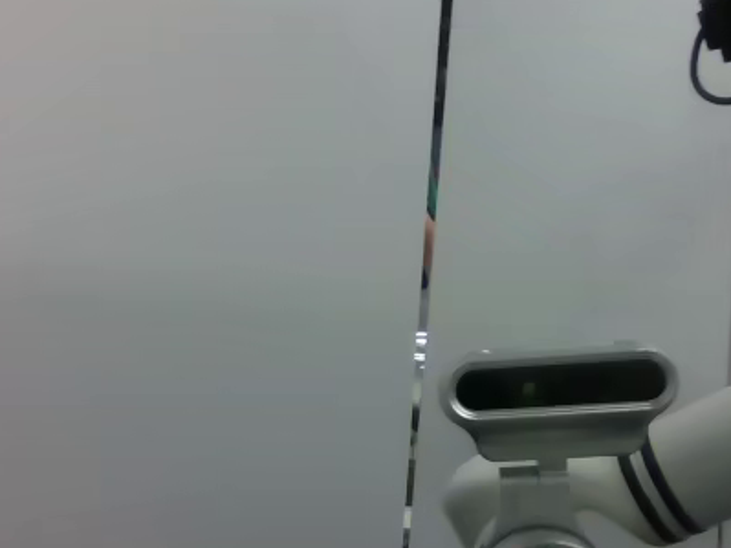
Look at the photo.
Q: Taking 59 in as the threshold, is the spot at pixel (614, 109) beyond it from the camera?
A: Nope
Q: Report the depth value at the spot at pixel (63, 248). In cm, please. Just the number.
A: 92.1
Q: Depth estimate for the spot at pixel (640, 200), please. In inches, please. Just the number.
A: 37.0
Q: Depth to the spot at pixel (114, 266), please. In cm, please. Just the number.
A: 92.3
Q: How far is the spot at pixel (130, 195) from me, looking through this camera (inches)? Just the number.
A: 36.5
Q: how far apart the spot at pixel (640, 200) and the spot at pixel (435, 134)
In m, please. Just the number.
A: 0.178
